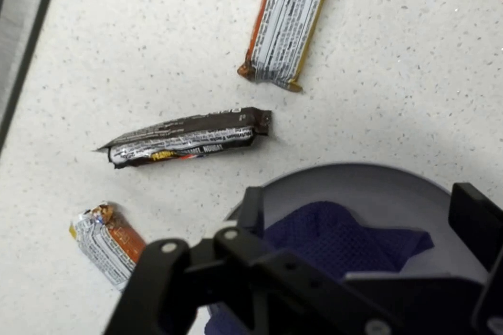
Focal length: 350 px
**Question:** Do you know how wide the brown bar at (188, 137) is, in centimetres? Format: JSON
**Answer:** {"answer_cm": 3.1}

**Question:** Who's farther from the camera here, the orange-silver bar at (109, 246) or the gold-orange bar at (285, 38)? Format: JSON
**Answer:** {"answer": "orange-silver bar"}

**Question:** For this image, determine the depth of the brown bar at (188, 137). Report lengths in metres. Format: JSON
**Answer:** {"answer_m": 0.266}

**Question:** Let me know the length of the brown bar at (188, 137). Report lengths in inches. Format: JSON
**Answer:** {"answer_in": 5.1}

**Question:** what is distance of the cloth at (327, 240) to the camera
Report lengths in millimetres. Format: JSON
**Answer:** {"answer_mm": 268}

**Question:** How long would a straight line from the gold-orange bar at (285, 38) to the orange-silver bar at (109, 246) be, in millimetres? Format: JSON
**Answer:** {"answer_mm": 231}

